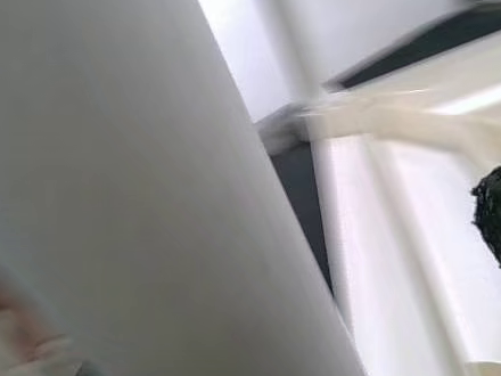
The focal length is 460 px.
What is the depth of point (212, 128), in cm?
6.4
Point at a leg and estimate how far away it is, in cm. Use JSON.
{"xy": [163, 219], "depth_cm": 6.3}
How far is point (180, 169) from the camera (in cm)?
6.1
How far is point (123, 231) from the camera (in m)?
0.061
